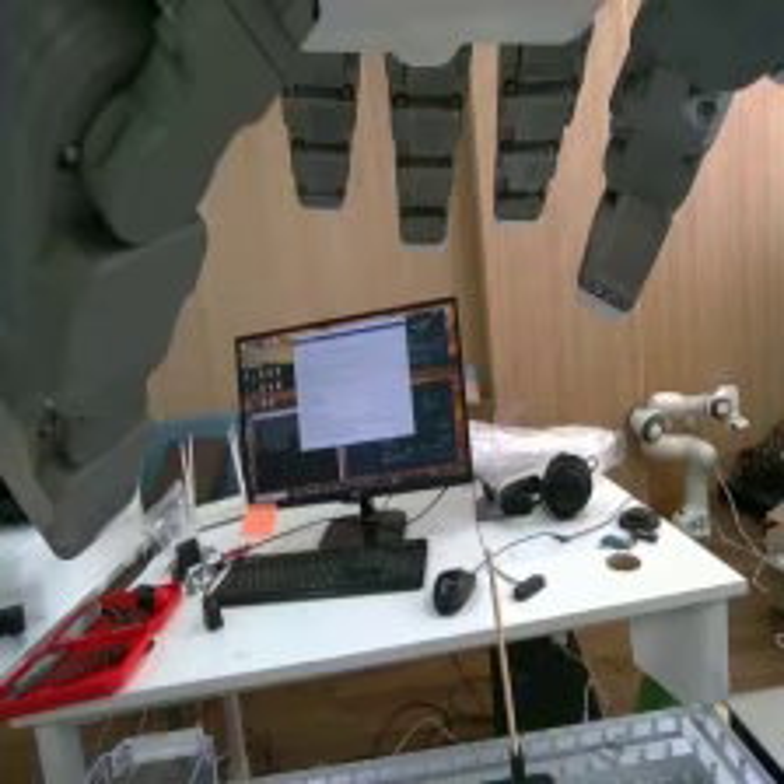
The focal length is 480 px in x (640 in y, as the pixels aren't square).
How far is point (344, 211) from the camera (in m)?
2.732
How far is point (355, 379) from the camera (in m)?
1.119
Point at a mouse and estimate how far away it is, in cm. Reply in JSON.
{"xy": [453, 593], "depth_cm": 80.7}
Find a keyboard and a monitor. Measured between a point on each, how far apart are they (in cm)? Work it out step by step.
Keyboard: at (323, 572), depth ≈ 97.5 cm
Monitor: at (355, 404), depth ≈ 111.8 cm
Offset across the image ≈ 26.0 cm
Depth offset = 111.8 - 97.5 = 14.3 cm
Total distance = sqrt(offset across the image^2 + depth offset^2) = sqrt(26.0^2 + 14.3^2) = 29.7 cm
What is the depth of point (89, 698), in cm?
74.6
